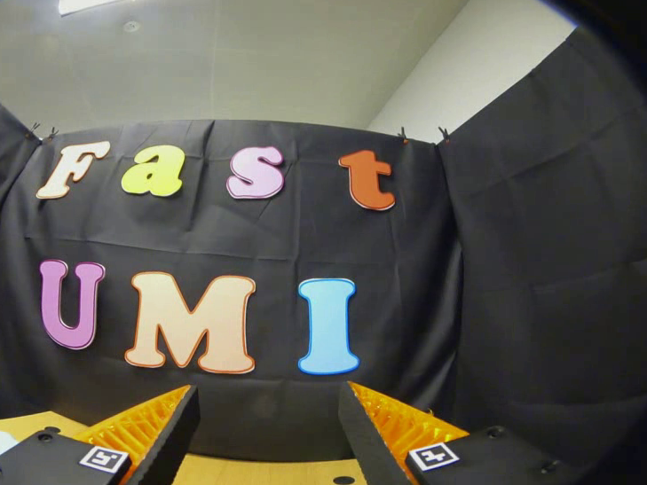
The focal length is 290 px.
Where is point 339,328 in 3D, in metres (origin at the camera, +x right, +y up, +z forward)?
(0.052, -0.276, 0.775)

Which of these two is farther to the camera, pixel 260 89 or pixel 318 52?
pixel 260 89

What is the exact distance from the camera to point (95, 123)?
6.694ft

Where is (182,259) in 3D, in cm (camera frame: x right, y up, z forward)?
(-40.6, -5.2, 74.6)

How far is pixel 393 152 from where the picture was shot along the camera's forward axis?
113.3cm

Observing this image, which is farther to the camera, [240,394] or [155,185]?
[155,185]

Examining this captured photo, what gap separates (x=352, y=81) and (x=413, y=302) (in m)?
2.08

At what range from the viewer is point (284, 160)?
999 millimetres

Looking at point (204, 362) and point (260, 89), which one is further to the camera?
point (260, 89)

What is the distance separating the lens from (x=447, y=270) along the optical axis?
3.104ft

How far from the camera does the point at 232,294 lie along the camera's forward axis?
0.75m

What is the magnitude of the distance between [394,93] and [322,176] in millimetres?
1739

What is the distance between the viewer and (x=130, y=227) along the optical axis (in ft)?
2.43

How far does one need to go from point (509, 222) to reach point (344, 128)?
78.1 centimetres

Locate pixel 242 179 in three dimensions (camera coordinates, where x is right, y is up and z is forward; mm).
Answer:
(-268, 249, 920)

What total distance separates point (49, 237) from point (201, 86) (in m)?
1.99

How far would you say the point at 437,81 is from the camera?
1.50 metres

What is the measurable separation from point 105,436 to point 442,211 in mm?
1136

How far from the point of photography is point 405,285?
2.851 feet

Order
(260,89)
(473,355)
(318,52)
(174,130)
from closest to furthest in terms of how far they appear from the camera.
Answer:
1. (473,355)
2. (174,130)
3. (318,52)
4. (260,89)

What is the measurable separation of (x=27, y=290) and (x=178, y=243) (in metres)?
0.61

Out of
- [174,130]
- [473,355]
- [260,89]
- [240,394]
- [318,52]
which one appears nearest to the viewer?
[240,394]

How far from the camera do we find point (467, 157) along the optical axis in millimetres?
999
